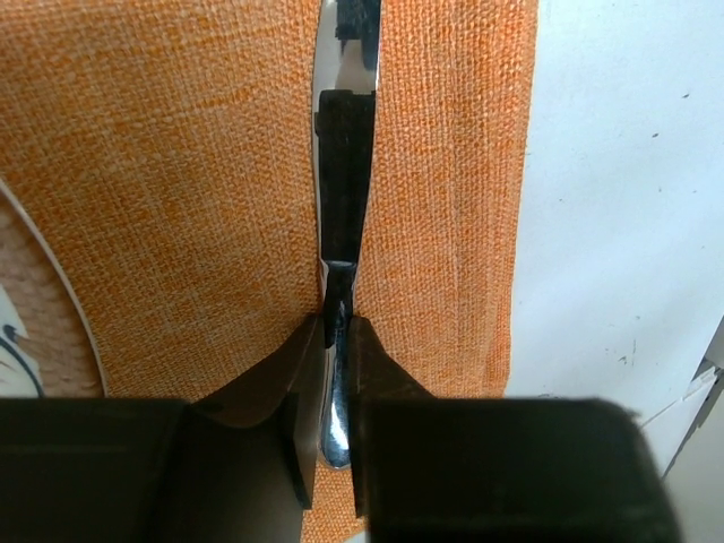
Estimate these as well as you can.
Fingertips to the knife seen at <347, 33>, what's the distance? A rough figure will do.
9 cm
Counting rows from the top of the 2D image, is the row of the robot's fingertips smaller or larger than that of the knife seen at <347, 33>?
larger
